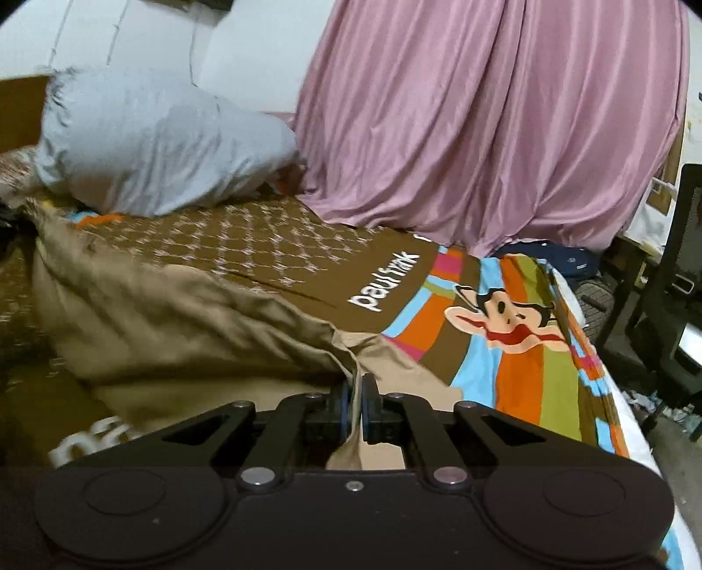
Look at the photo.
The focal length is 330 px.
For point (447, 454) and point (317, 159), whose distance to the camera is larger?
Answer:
Point (317, 159).
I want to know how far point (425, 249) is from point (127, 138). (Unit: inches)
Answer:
Approximately 40 inches.
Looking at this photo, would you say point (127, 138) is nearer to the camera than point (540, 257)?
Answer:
Yep.
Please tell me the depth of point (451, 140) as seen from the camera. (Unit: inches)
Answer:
Approximately 45 inches.
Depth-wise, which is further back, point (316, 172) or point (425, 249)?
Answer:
Point (316, 172).
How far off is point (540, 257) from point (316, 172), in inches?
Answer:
Approximately 42 inches.
